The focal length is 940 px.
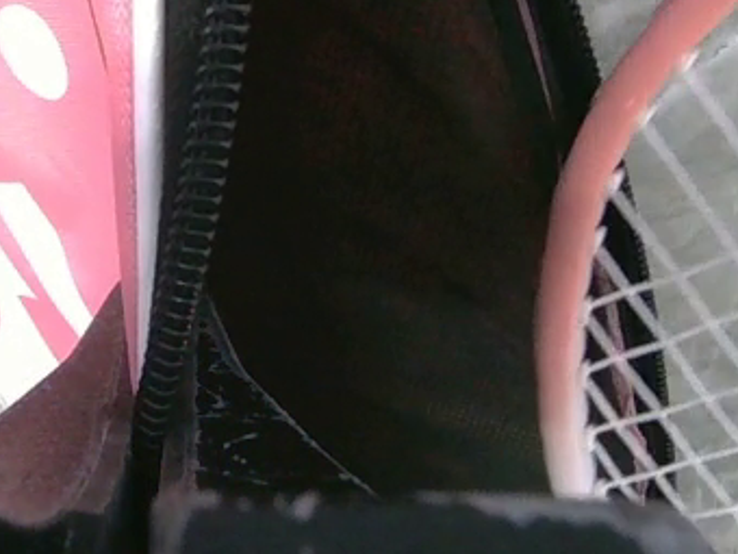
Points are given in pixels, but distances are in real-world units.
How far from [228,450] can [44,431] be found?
1.8 cm

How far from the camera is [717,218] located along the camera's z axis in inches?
10.46

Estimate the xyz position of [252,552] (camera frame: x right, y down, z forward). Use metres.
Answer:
(-0.004, 0.010, 0.034)

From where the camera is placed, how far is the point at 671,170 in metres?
0.26

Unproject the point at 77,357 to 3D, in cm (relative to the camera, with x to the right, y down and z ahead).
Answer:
(-3.3, 0.9, 10.5)

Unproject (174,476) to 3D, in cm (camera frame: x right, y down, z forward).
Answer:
(-1.6, 1.6, 7.8)

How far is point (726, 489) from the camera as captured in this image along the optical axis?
30.4 cm

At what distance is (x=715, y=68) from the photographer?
0.25 metres

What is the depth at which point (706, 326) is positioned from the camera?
280mm

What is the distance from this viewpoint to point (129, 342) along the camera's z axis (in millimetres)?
108

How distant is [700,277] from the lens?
0.896ft

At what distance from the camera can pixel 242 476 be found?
0.08 m

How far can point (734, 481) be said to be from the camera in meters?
0.30
